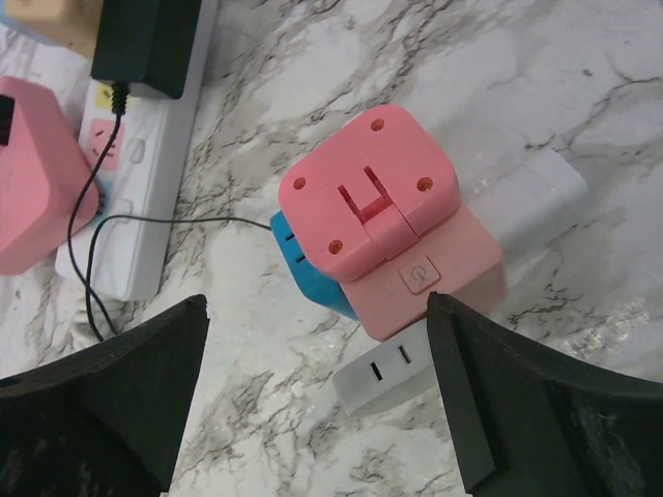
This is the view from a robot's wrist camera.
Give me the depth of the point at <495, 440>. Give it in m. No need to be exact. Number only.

0.09

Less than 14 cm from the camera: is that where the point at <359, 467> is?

No.

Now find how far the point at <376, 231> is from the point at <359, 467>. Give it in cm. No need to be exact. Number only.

17

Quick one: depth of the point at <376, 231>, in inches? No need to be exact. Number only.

6

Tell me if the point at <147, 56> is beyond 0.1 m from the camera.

Yes.

